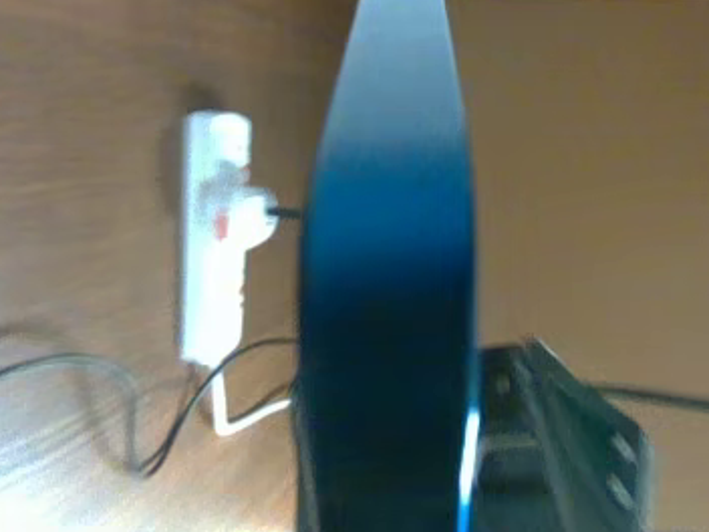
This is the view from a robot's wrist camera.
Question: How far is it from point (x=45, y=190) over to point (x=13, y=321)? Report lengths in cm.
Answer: 7.9 centimetres.

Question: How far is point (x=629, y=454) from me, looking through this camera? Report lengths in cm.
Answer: 24.0 centimetres.

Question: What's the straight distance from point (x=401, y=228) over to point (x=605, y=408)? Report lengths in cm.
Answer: 21.9 centimetres.

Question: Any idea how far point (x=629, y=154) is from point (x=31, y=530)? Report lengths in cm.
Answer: 71.1 centimetres.

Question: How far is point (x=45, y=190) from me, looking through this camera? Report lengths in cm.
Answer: 40.5 centimetres.

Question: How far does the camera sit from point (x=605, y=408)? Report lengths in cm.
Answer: 24.5 centimetres.

